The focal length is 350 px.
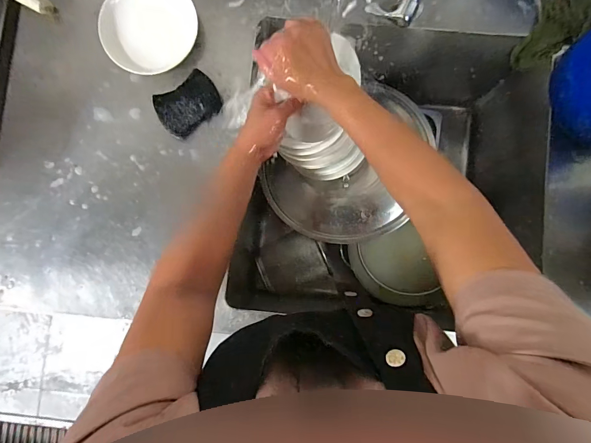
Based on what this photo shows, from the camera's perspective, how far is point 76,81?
54.5 centimetres

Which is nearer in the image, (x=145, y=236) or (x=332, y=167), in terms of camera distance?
(x=145, y=236)

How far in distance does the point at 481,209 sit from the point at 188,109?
1.380 ft

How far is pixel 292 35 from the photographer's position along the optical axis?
40.4 cm

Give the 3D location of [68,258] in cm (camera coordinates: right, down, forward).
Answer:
(-33.9, 5.6, 51.9)

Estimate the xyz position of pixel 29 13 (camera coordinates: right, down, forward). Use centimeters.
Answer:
(-42.6, -33.4, 55.7)

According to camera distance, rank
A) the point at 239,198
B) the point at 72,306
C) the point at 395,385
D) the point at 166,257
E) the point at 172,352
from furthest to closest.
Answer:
the point at 72,306 > the point at 239,198 > the point at 166,257 > the point at 172,352 > the point at 395,385

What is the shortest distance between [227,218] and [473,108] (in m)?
0.617

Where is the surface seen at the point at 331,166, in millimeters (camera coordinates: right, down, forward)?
(63, -96, 605)

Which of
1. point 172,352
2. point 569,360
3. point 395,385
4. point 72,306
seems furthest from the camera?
point 72,306

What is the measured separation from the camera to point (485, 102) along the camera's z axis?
710mm

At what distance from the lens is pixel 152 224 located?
52.0 cm

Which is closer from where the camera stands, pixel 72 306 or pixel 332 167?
pixel 72 306

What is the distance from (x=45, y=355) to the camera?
1400 millimetres

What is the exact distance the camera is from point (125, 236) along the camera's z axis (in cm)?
51.5

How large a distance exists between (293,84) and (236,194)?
0.488ft

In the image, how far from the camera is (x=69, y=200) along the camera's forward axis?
20.83 inches

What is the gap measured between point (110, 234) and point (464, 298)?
1.562ft

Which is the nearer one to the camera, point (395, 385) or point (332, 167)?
point (395, 385)

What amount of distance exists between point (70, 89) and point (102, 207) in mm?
197

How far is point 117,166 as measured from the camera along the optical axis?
529 mm

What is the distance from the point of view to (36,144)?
0.540 m

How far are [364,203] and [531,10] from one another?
40.8 centimetres
